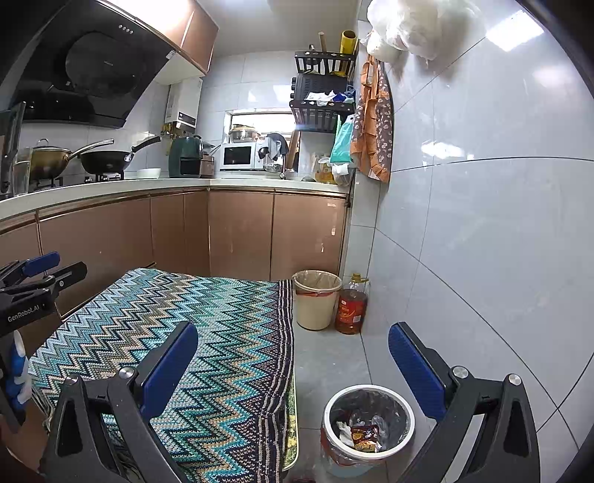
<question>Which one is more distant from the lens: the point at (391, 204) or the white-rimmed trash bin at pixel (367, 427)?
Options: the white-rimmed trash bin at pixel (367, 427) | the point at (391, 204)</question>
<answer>the point at (391, 204)</answer>
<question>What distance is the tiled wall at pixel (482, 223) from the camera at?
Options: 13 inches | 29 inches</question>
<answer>13 inches</answer>
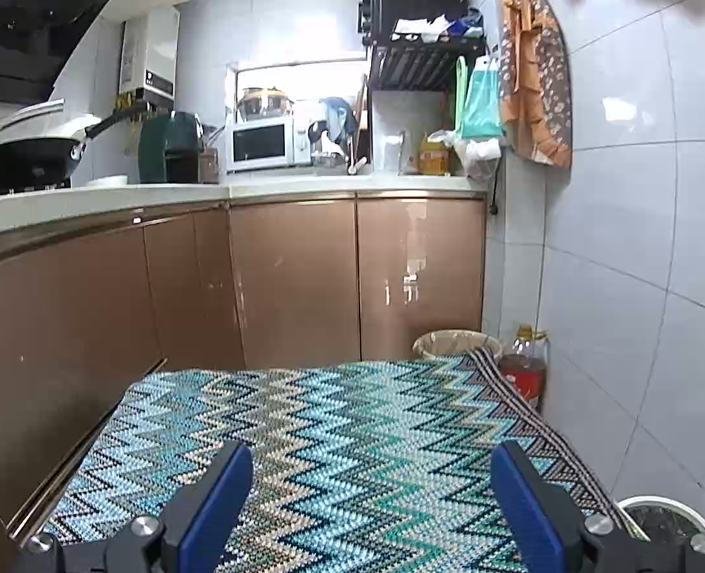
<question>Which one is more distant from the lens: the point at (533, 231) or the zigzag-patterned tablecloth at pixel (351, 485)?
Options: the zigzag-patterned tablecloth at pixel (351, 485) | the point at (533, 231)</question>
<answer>the point at (533, 231)</answer>
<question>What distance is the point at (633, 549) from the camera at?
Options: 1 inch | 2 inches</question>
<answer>2 inches</answer>
